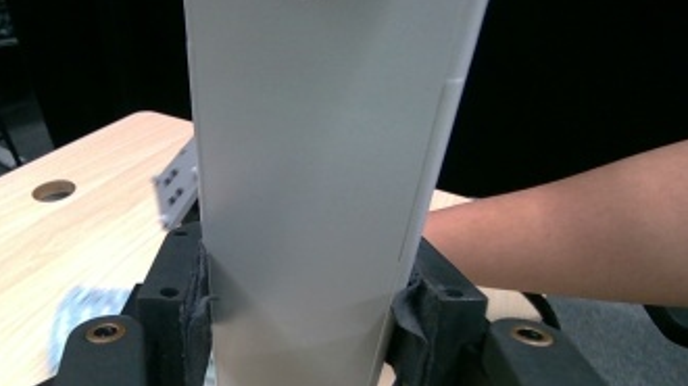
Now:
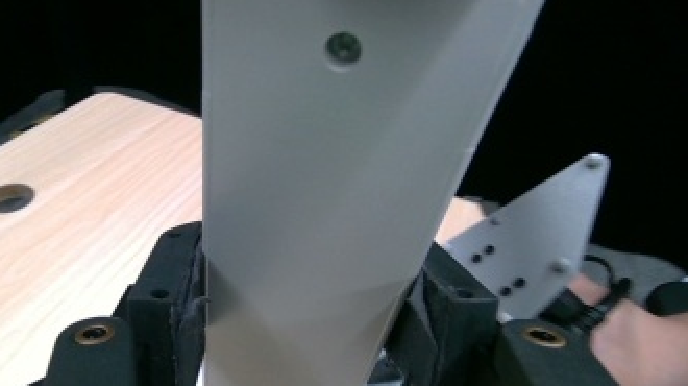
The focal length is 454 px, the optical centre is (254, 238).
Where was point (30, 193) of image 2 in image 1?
[72, 186]
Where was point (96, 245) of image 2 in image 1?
[122, 227]
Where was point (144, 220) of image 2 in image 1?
hidden
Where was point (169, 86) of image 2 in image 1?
hidden
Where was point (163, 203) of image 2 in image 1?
hidden
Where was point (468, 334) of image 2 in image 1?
on the gripper
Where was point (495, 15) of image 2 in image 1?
out of view
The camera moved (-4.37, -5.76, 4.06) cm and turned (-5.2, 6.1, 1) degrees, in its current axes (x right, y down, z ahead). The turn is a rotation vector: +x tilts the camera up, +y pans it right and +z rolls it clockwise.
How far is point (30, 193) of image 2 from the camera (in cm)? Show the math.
Same point in image 1: (72, 186)
Lens distortion: small
With the camera's turn undone = (72, 186) rotated by (5.2, -6.1, -1) degrees = (9, 144)
Shift in y = 144 - 193 = -49 px
Pixels from centre = 144 - 238 = -94 px
Depth = (focal length * move down - pixels from centre * move ahead) / shift = (454 * (-5.76) - (-94) * 4.06) / (-49) = (-2615.04 - (-381.64)) / (-49) = -2233.4 / (-49) = 45.6 cm
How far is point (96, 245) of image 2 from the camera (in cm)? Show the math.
Same point in image 1: (122, 227)
Lens distortion: small
With the camera's turn undone = (122, 227) rotated by (5.2, -6.1, -1) degrees = (66, 187)
Shift in y = 187 - 245 = -58 px
Pixels from centre = 187 - 238 = -51 px
Depth = (focal length * move down - pixels from centre * move ahead) / shift = (454 * (-5.76) - (-51) * 4.06) / (-58) = (-2615.04 - (-207.06)) / (-58) = -2407.98 / (-58) = 41.5 cm
